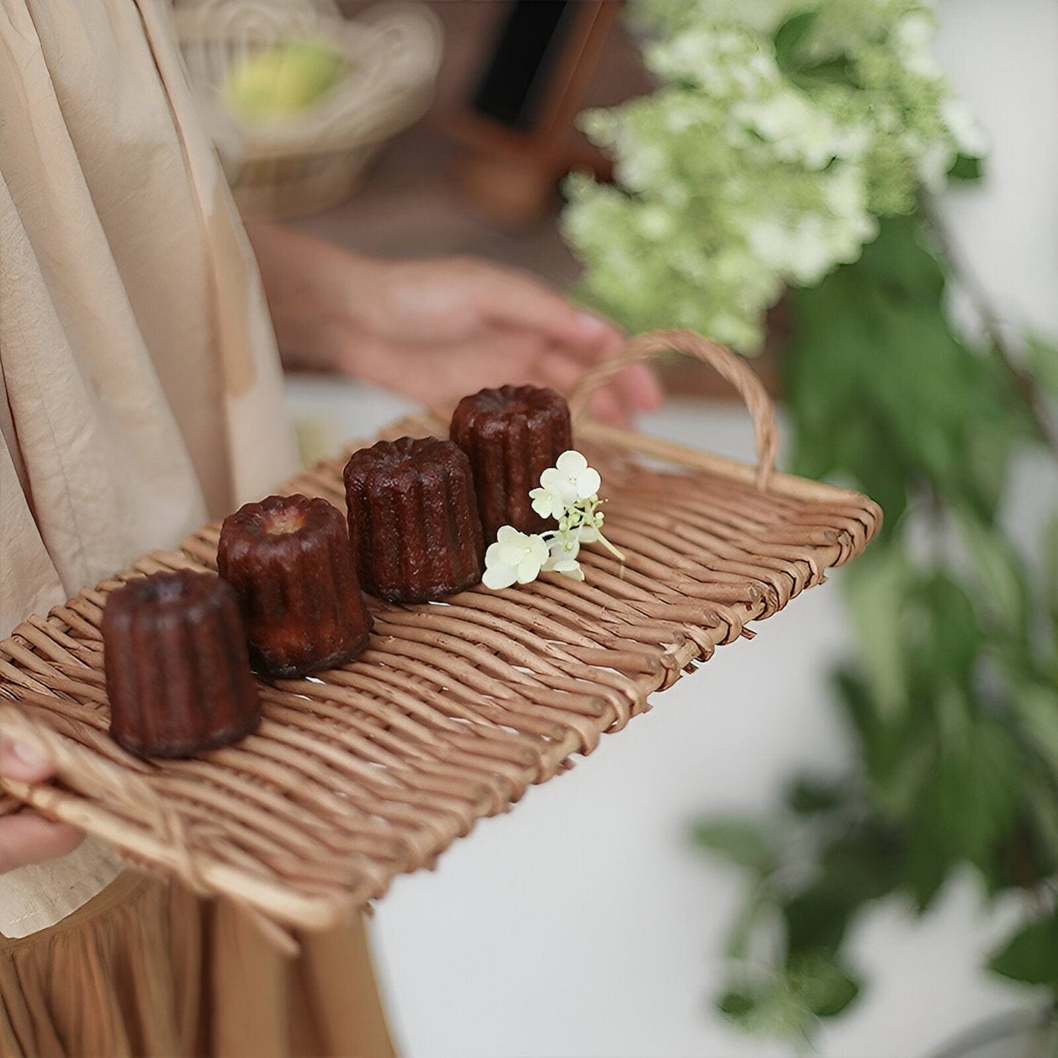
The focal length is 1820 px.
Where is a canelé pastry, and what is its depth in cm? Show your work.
Pixel: (293, 584)
Opposite edges: (266, 499), (321, 668)
Size in the image = sqrt((321 - 266)^2 + (668 - 499)^2) = 178 px
Physical size: about 5.5 cm
Depth = focal length * physical size / size in the image = 1820 * 5.5 / 178 = 56.2 cm
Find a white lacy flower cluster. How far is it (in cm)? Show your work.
Pixel: (553, 544)
Opposite edges: (497, 589), (597, 471)
Size in the image = sqrt((597 - 497)^2 + (589 - 471)^2) = 155 px
Physical size: about 5.1 cm
Depth = focal length * physical size / size in the image = 1820 * 5.1 / 155 = 59.9 cm
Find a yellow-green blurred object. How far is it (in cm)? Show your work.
Pixel: (282, 80)
Opposite edges: (225, 102), (343, 56)
Size in the image = sqrt((343 - 225)^2 + (102 - 56)^2) = 127 px
Physical size: about 7.4 cm
Depth = focal length * physical size / size in the image = 1820 * 7.4 / 127 = 106.0 cm
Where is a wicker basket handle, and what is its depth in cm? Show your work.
Pixel: (709, 356)
Opposite edges: (618, 354), (775, 414)
Size in the image = sqrt((775 - 618)^2 + (414 - 354)^2) = 168 px
Physical size: about 5.9 cm
Depth = focal length * physical size / size in the image = 1820 * 5.9 / 168 = 63.9 cm
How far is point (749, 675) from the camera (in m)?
0.955
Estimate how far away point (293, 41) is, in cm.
108.6
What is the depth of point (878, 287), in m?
0.733
